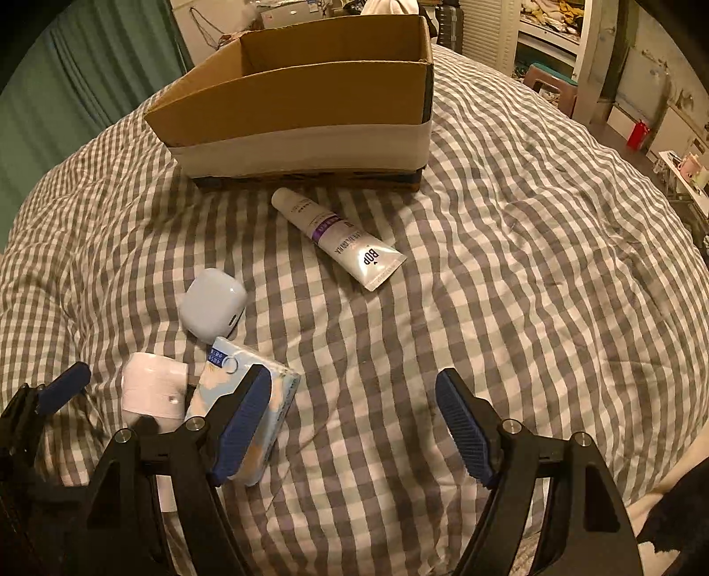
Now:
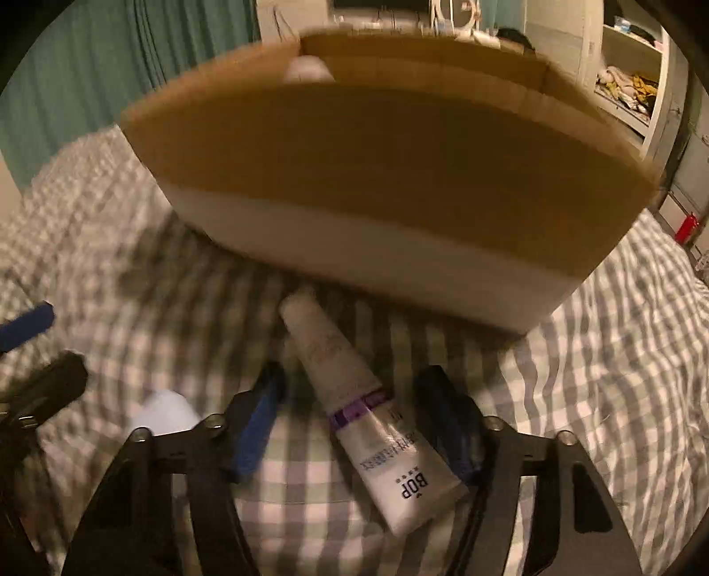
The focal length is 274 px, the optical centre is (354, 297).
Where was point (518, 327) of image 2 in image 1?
[412, 168]
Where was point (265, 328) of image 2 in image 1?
[263, 216]
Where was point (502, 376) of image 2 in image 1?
[416, 200]
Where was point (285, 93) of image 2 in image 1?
[263, 82]
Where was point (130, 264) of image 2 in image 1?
[151, 218]
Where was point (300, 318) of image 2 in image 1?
[284, 198]
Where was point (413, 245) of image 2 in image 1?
[332, 133]
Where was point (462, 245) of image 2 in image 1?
[353, 125]
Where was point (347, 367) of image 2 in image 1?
[316, 210]
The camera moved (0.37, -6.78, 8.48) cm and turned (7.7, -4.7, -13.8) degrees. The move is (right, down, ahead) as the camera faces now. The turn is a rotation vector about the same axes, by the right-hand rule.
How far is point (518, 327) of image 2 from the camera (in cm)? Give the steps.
In image 1: (412, 168)
Lens distortion: too large to triangulate
Estimated depth: about 9.9 cm
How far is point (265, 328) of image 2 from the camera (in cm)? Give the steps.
In image 1: (263, 216)
Lens distortion: too large to triangulate
Estimated depth: about 13.5 cm
